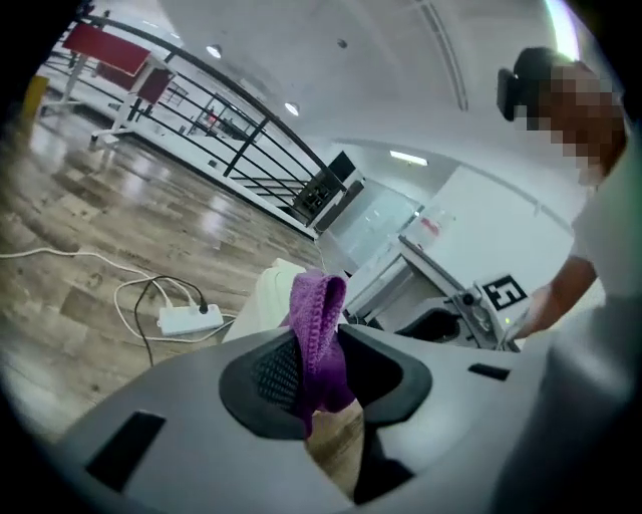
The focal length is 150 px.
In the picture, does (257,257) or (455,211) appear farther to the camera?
(455,211)

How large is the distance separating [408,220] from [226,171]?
4.028m

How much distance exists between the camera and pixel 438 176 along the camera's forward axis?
2.815 metres

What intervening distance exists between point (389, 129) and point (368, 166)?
8.269 ft

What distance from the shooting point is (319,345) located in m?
0.091

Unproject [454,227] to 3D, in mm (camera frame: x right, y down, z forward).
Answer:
(1237, -227, 1138)

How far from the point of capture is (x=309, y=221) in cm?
251.6

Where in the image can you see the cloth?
[319,336]

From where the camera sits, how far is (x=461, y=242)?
1.068 meters

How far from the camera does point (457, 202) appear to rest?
1236 millimetres

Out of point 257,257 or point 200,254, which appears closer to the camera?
point 200,254

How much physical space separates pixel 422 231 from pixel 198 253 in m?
1.613

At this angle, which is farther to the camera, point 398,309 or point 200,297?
point 398,309

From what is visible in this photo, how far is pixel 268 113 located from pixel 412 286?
243.1 centimetres

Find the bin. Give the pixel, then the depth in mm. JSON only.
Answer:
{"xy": [263, 299], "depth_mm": 263}

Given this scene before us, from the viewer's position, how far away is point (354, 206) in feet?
15.830

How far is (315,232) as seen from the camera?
8.831ft

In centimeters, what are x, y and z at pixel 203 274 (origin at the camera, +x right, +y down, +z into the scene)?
(-55.1, 10.6, 59.9)

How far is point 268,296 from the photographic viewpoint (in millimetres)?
263
